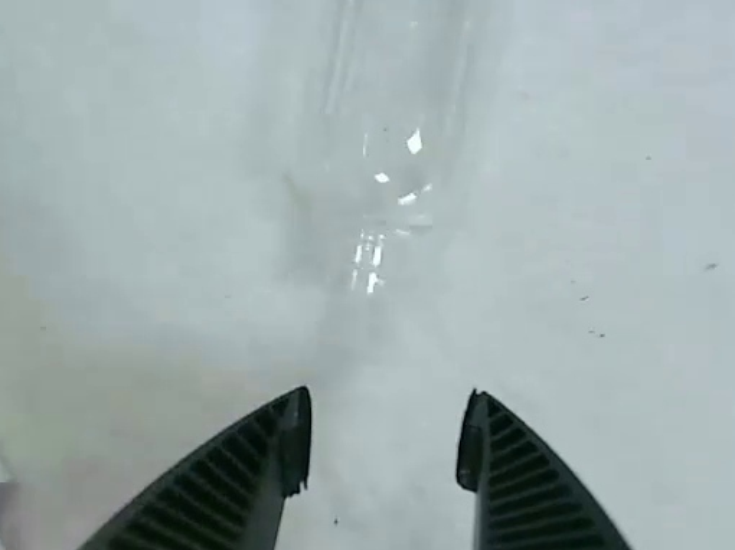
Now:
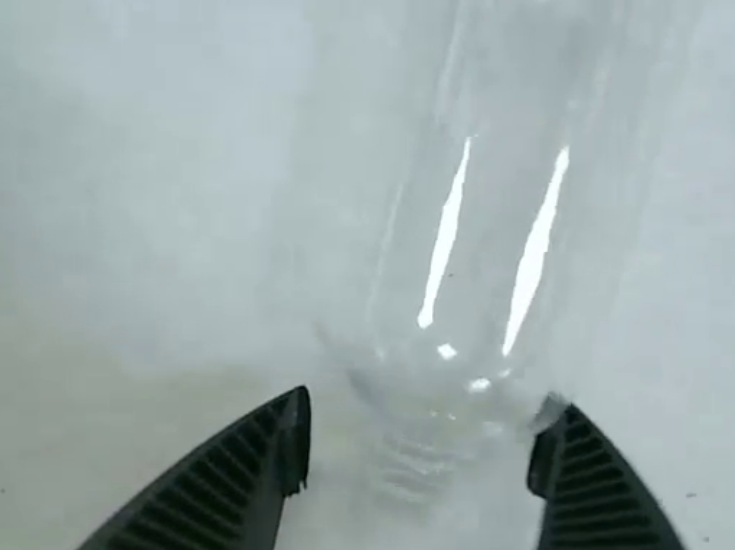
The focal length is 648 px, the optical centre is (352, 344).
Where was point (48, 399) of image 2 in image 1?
[85, 252]
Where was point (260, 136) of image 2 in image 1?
[244, 37]
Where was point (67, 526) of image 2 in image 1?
[101, 354]
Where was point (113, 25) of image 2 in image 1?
out of view
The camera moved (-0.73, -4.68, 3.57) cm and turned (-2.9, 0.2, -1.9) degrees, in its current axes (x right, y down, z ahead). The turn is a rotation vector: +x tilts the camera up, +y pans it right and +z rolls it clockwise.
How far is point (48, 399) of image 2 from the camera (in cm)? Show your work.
Match in image 1: (85, 252)
Lens distortion: small
Without the rotation = (85, 252) rotated by (2.9, -0.2, 1.9) degrees = (84, 209)
Shift in y = 209 - 399 = -190 px
Pixels from centre = 209 - 344 = -135 px
Depth = (focal length · move down - pixels from centre · move ahead) / shift = (648 · (-4.68) - (-135) · 3.57) / (-190) = (-3032.64 - (-481.95)) / (-190) = -2550.69 / (-190) = 13.4 cm
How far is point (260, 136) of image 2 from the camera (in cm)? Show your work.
Match in image 1: (244, 37)
Lens distortion: small
Without the rotation = (244, 37) rotated by (2.9, -0.2, 1.9) degrees = (250, -8)
Shift in y = -8 - 136 = -144 px
Pixels from centre = -8 - 344 = -352 px
Depth = (focal length · move down - pixels from centre · move ahead) / shift = (648 · (-4.68) - (-352) · 3.57) / (-144) = (-3032.64 - (-1256.64)) / (-144) = -1776 / (-144) = 12.3 cm
